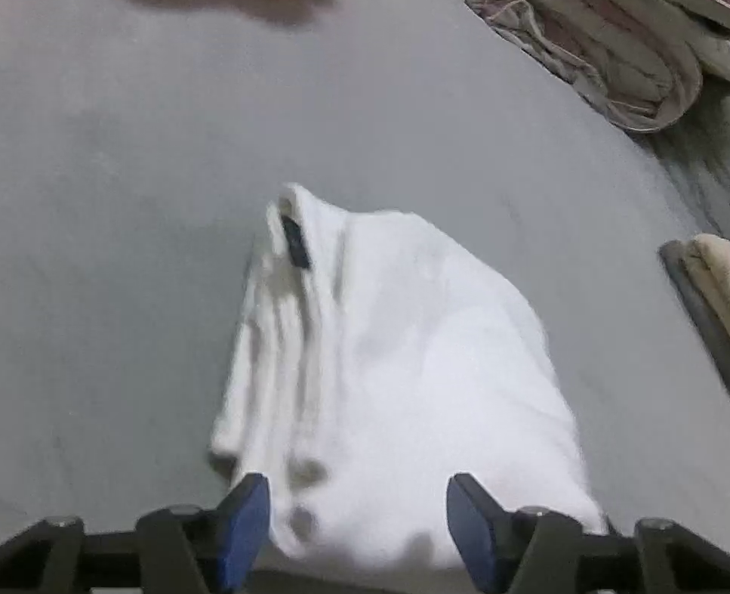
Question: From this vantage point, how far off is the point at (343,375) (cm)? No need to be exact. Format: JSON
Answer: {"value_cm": 18}

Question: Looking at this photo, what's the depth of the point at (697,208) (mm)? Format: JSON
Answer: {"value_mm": 920}

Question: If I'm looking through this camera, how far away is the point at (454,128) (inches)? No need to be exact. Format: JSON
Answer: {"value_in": 19}

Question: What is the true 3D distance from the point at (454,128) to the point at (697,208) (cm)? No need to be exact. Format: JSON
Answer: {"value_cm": 68}

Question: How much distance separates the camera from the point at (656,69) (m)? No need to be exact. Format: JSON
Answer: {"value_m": 0.94}

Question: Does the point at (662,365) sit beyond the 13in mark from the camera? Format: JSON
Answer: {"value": true}

